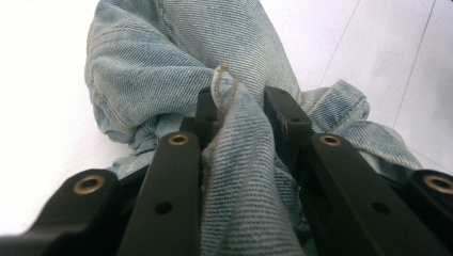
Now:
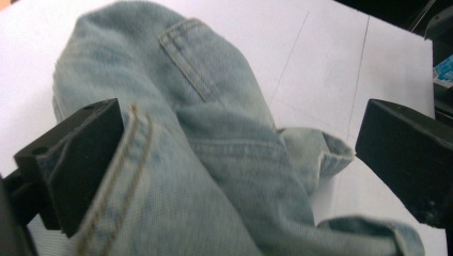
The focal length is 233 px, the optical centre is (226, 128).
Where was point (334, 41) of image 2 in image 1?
[390, 26]
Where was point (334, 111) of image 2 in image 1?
[379, 111]
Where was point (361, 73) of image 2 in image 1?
[415, 66]
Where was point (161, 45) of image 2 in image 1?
moved
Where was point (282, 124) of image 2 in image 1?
hidden
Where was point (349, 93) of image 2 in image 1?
[399, 90]
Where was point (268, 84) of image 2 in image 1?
[312, 78]
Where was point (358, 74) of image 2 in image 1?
[411, 68]
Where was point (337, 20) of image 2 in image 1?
[396, 0]
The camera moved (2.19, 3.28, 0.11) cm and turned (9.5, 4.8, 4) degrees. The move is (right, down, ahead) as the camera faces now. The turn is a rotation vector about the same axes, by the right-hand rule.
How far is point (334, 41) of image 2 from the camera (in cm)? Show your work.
Match in image 1: (390, 26)
Lens distortion: small
Corrected for the turn = (390, 26) rotated by (-9.5, -4.8, -4) degrees = (349, 64)
Shift in y = 64 - 41 = 23 px
Pixels from centre = 64 - 128 = -64 px
Depth = (focal length * move down - pixels from centre * move ahead) / shift = (233 * 3.28 - (-64) * 0.11) / 23 = (764.24 - (-7.04)) / 23 = 771.28 / 23 = 33.5 cm
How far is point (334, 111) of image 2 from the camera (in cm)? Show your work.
Match in image 1: (379, 111)
Lens distortion: small
Corrected for the turn = (379, 111) rotated by (-9.5, -4.8, -4) degrees = (352, 140)
Shift in y = 140 - 111 = 29 px
Pixels from centre = 140 - 128 = 12 px
Depth = (focal length * move down - pixels from centre * move ahead) / shift = (233 * 3.28 - 12 * 0.11) / 29 = (764.24 - 1.32) / 29 = 762.92 / 29 = 26.3 cm
